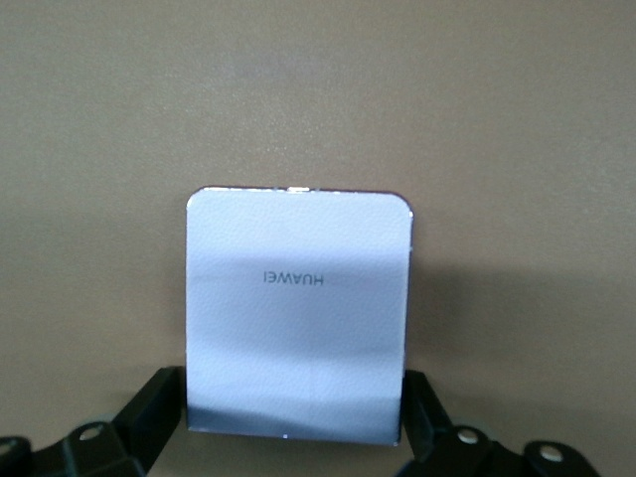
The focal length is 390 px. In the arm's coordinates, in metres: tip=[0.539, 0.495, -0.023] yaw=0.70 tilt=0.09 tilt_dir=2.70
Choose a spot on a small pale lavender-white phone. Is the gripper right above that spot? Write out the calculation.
Small pale lavender-white phone: pixel (296, 270)
Spot straight below the gripper: (295, 380)
Offset right in the image ≈ 0.005 m
Offset up in the image ≈ 0.051 m
Image right, in the arm's axes = (cos(yaw), sin(yaw)) = (cos(0.70), sin(0.70)) = (0.765, 0.644)
Image up, in the arm's axes = (-sin(yaw), cos(yaw)) = (-0.644, 0.765)
Move = offset right · image right + offset up · image up = 0.005 · (0.765, 0.644) + 0.051 · (-0.644, 0.765) = (-0.029, 0.042) m
Target = tip + move = (0.539, 0.495) + (-0.029, 0.042) = (0.510, 0.537) m
Length of the move = √((-0.029)² + 0.042²) = 0.051 m
Lined up (within 0.02 m)? 0.051 ≥ 0.02, so no
